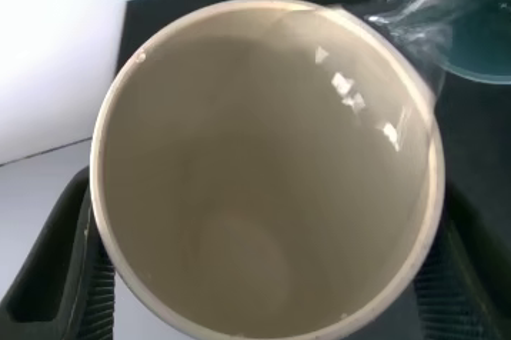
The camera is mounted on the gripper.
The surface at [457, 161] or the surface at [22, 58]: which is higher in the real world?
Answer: surface at [22, 58]
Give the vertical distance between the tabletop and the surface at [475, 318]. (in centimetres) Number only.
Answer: 16.7
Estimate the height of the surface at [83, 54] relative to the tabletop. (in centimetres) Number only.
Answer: 3.9
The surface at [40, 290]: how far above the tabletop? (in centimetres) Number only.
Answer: 22.4
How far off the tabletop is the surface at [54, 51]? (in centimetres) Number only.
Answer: 7.0
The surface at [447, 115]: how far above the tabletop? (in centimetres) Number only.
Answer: 0.0
